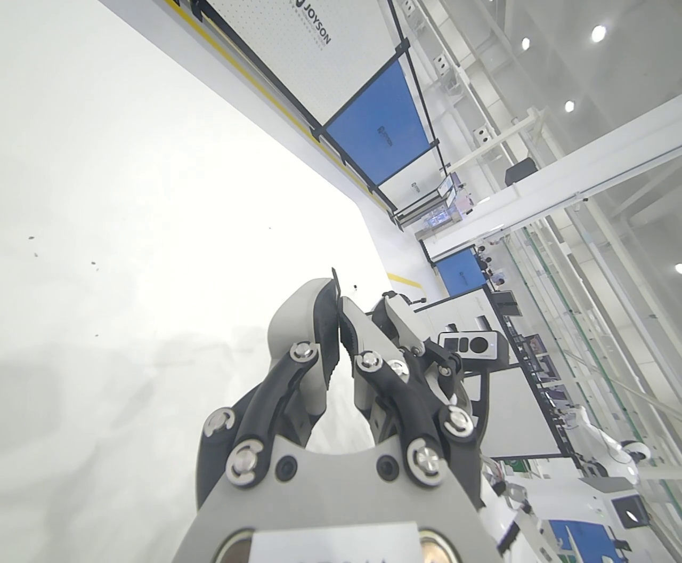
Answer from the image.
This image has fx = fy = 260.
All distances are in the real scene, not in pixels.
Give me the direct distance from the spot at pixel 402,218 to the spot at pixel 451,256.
Around 122cm
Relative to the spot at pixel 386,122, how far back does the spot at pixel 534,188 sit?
Around 98cm
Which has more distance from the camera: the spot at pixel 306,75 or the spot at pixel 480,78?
The spot at pixel 480,78
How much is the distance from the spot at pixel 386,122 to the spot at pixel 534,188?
Around 248cm
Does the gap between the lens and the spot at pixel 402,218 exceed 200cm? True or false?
True
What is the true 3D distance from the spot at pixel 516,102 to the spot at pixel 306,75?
Around 459cm
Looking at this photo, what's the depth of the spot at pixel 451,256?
Around 421cm
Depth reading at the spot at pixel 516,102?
Around 428cm
